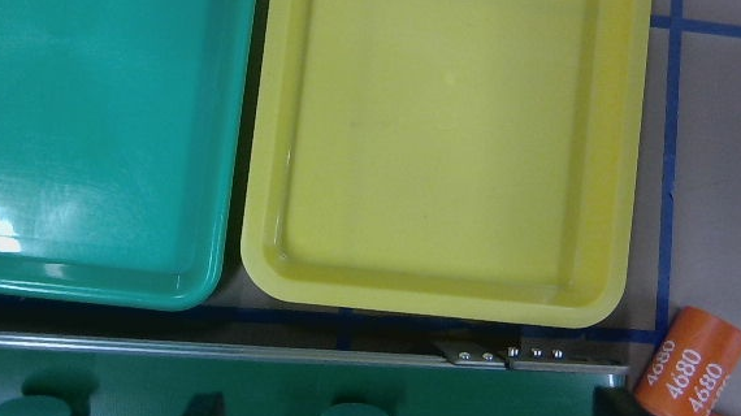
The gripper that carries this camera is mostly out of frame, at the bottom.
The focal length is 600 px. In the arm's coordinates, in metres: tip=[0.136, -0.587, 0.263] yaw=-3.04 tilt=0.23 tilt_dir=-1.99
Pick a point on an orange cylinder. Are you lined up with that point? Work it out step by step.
Orange cylinder: at (683, 382)
Going straight down, the gripper lands at: (338, 307)
Error right in the image ≈ 0.237 m
Error up in the image ≈ -0.059 m
Image right, in the arm's axes = (cos(yaw), sin(yaw)) = (cos(-3.04), sin(-3.04)) = (-0.995, -0.101)
Image up, in the arm's axes = (-sin(yaw), cos(yaw)) = (0.101, -0.995)
Move = error right × image right + error up × image up = 0.237 × (-0.995, -0.101) + (-0.059) × (0.101, -0.995) = (-0.242, 0.035) m
Goal = tip + move = (0.136, -0.587) + (-0.242, 0.035) = (-0.106, -0.552) m
Length of the move = √((-0.242)² + 0.035²) = 0.245 m
Lined up (within 0.02 m)? 0.245 ≥ 0.02, so no
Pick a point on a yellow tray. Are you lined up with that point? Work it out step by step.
Yellow tray: at (445, 157)
Going straight down, the gripper lands at: (338, 307)
Error right in the image ≈ 0.081 m
Error up in the image ≈ 0.100 m
Image right, in the arm's axes = (cos(yaw), sin(yaw)) = (cos(-3.04), sin(-3.04)) = (-0.995, -0.101)
Image up, in the arm's axes = (-sin(yaw), cos(yaw)) = (0.101, -0.995)
Move = error right × image right + error up × image up = 0.081 × (-0.995, -0.101) + 0.100 × (0.101, -0.995) = (-0.070, -0.108) m
Goal = tip + move = (0.136, -0.587) + (-0.070, -0.108) = (0.066, -0.695) m
Length of the move = √((-0.070)² + (-0.108)²) = 0.129 m
Lined up (within 0.02 m)? 0.129 ≥ 0.02, so no
